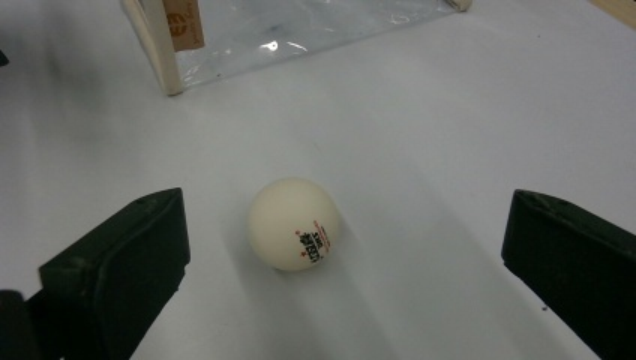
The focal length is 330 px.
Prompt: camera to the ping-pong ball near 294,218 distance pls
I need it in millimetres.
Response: 126 mm

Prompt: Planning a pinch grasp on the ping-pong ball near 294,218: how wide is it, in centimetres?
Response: 4 cm

